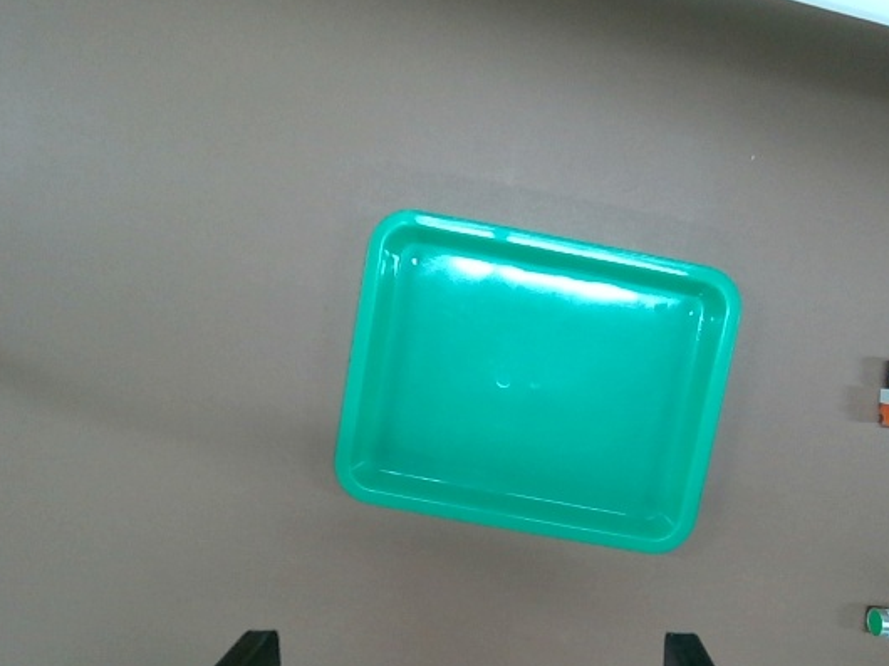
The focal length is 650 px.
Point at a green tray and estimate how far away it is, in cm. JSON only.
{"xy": [537, 378], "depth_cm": 60.6}
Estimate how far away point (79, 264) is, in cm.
58.9
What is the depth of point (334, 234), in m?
0.589
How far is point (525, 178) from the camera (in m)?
0.585
